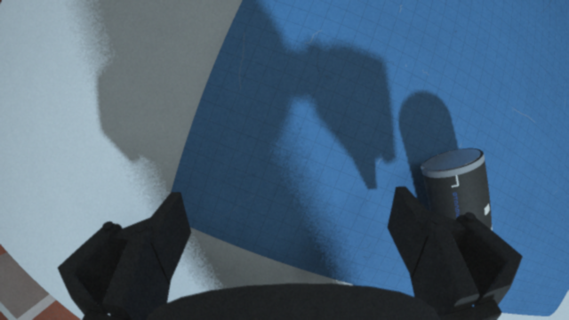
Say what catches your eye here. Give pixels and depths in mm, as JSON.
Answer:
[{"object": "battery", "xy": [458, 184], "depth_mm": 100}]

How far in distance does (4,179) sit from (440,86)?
32.4cm

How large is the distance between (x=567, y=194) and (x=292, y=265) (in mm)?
226

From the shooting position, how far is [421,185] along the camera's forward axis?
0.132m

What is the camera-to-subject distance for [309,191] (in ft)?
0.438

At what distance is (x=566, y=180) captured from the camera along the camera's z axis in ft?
0.425

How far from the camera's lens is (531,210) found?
0.133 metres

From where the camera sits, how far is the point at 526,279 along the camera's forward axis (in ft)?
0.459

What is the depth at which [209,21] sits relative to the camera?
125mm

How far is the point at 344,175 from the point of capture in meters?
0.132

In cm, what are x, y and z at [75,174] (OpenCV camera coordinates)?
(-13.4, 0.9, 13.7)

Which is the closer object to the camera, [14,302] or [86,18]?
[86,18]

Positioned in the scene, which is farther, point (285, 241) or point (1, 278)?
point (1, 278)

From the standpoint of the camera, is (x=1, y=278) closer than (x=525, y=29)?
No

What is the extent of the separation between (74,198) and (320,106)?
164 mm

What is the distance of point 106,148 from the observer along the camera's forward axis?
5.30 inches

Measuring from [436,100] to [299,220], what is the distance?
9.7 cm

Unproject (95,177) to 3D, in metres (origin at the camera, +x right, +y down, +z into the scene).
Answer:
(-0.115, 0.011, 0.137)
